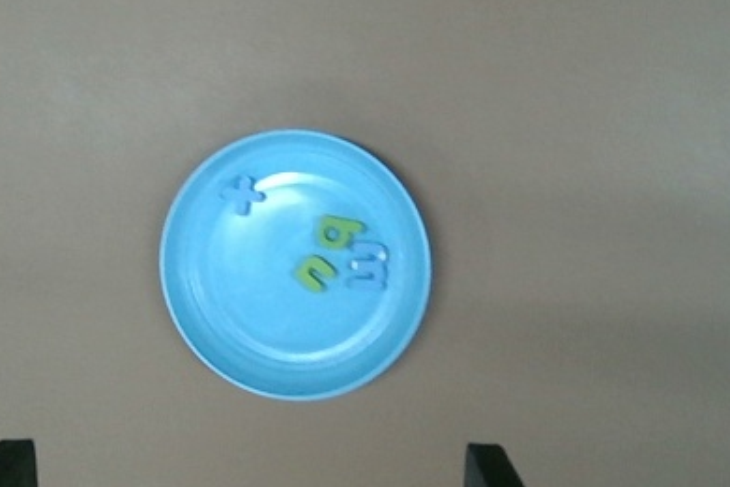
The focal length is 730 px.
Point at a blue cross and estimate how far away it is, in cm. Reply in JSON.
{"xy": [238, 193], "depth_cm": 54.8}
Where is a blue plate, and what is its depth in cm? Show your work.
Position in the image: (296, 257)
Endpoints: (198, 168), (392, 363)
Apparent size = √((392 - 198)² + (363 - 168)²) = 275 px
Physical size ≈ 20.1 cm
Depth = focal length × physical size / apparent size = 730 × 20.1 / 275 = 53.4 cm
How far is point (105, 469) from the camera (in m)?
0.590
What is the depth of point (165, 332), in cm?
57.4
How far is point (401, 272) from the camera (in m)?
0.533
